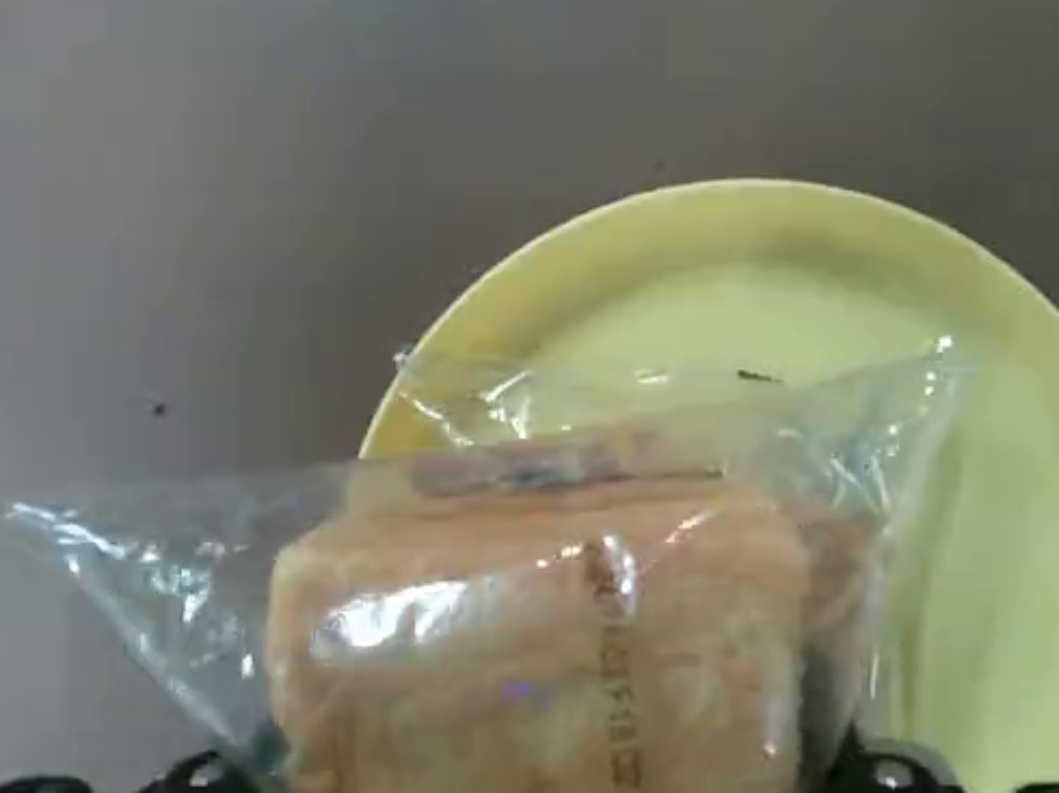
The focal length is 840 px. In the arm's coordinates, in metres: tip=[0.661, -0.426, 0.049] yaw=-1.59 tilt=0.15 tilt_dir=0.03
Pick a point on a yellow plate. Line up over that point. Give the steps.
Yellow plate: at (1034, 601)
Where the gripper would land: (581, 670)
Offset right in the image: about 0.103 m
Offset up in the image: about 0.003 m
Image right, in the arm's axes = (cos(yaw), sin(yaw)) = (cos(-1.59), sin(-1.59)) = (-0.019, -1.000)
Image up, in the arm's axes = (-sin(yaw), cos(yaw)) = (1.000, -0.019)
Move = offset right * image right + offset up * image up = 0.103 * (-0.019, -1.000) + 0.003 * (1.000, -0.019) = (0.001, -0.103) m
Goal = tip + move = (0.661, -0.426) + (0.001, -0.103) = (0.662, -0.529) m
Distance to move = sqrt(0.001^2 + (-0.103)^2) = 0.103 m
Lined up before the move (within 0.02 m)? 0.103 >= 0.02, so no
